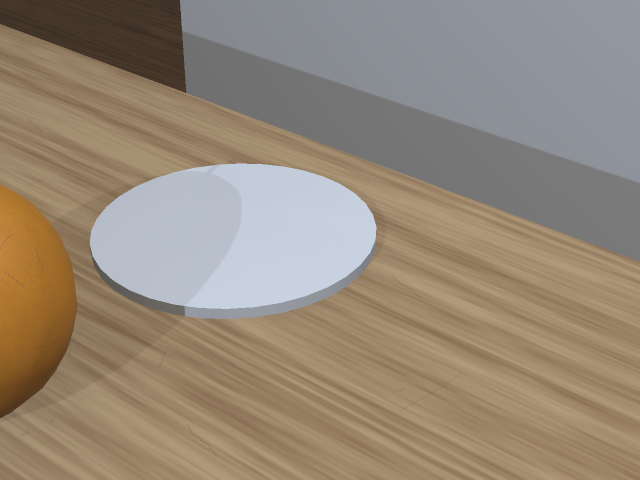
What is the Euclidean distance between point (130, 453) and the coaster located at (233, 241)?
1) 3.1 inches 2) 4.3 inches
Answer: 2
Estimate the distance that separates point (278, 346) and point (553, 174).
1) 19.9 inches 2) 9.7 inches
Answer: 1
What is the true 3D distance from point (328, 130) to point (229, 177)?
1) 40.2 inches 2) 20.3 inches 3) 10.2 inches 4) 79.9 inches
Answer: 2
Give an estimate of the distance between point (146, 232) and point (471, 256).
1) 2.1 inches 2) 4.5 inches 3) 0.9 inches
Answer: 2
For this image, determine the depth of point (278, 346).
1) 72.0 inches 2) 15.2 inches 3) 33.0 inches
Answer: 2
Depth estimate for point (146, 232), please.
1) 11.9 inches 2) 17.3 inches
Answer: 2
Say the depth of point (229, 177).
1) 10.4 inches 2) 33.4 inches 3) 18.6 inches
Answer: 3
